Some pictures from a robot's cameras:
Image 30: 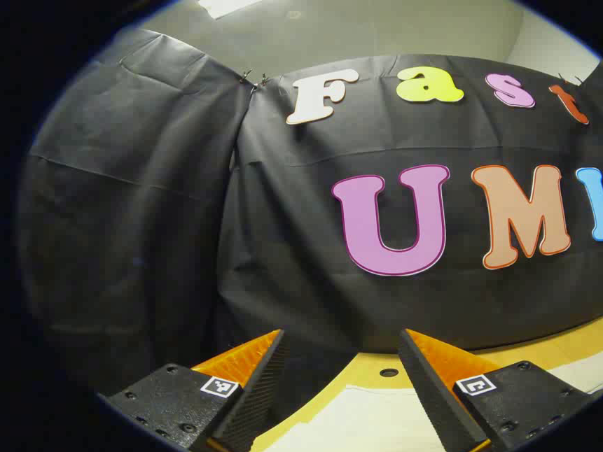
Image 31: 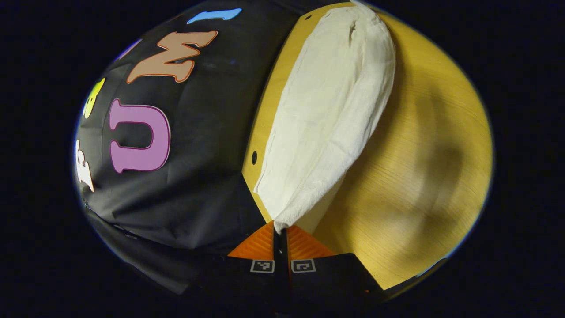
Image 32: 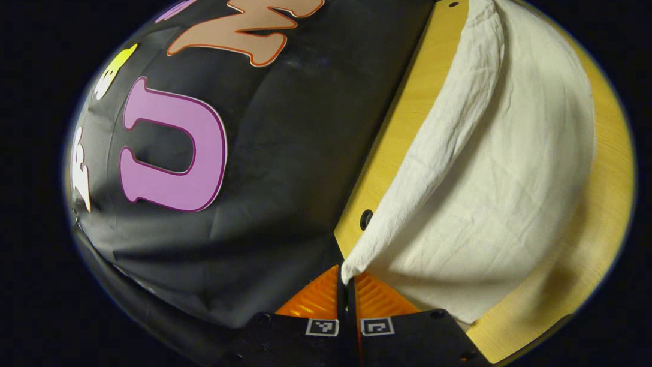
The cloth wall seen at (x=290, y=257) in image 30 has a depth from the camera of 61.8 cm.
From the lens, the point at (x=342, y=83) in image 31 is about 18.7 cm away.
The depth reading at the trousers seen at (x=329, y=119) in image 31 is 22.1 cm.
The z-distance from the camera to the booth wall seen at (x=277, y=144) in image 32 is 35.8 cm.
